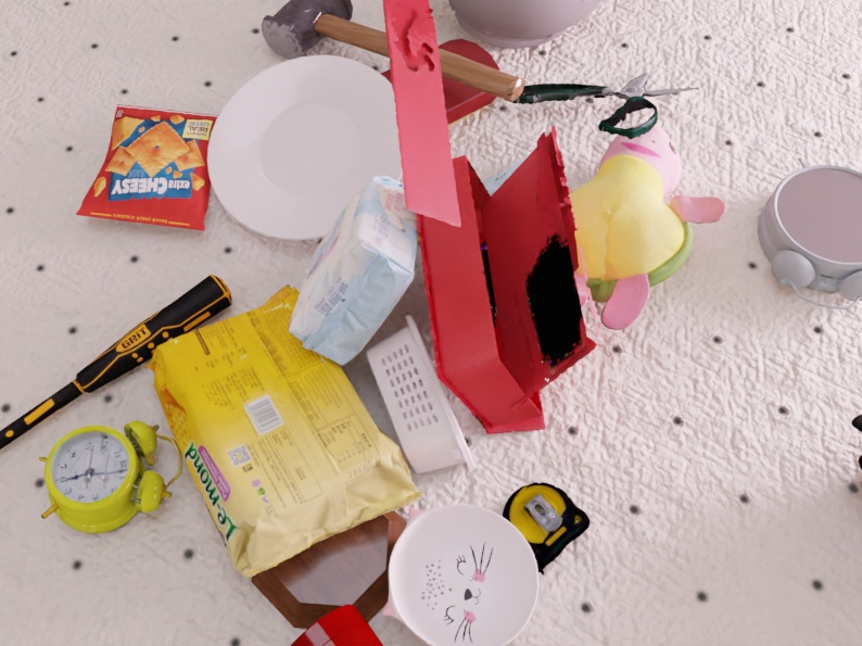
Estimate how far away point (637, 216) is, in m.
0.892
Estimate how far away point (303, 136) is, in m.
0.993
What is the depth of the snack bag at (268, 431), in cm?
83.4
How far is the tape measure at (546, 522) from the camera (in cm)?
81.4
